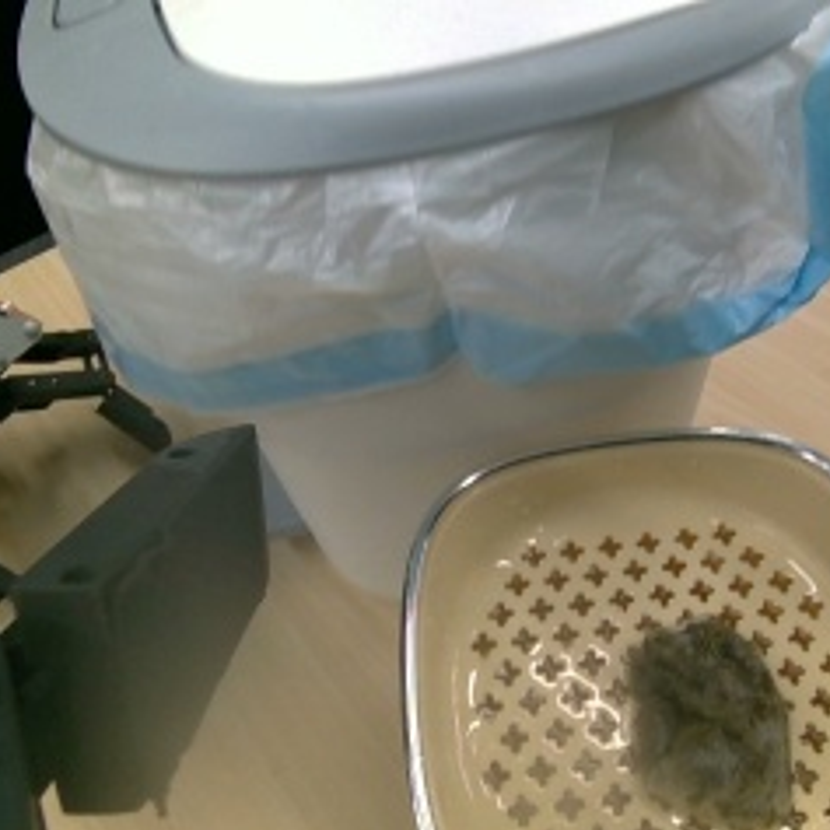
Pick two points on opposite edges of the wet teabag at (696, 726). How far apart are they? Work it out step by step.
Real size ≈ 4.2 cm
Endpoints: (630, 729), (787, 722)
Size in the image = sqrt((787 - 630)^2 + (729 - 722)^2) = 157 px
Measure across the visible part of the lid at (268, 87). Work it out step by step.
Real size ≈ 14.6 cm
Endpoints: (26, 87), (688, 87)
Size in the image = 688 - 26 = 662 px
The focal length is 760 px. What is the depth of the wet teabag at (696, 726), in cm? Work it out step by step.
Distance from the camera = focal length * real size / size in the image = 760 * 4.2 / 157 = 20.3 cm
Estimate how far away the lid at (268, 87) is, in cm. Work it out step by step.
Distance from the camera = focal length * real size / size in the image = 760 * 14.6 / 662 = 16.8 cm
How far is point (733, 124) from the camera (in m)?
0.17
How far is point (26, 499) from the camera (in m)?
0.40
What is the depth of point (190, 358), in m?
0.20
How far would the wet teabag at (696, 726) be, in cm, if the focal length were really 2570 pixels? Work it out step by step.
Distance from the camera = focal length * real size / size in the image = 2570 * 4.2 / 157 = 68.8 cm
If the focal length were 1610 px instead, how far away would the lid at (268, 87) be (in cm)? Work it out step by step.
Distance from the camera = focal length * real size / size in the image = 1610 * 14.6 / 662 = 35.5 cm
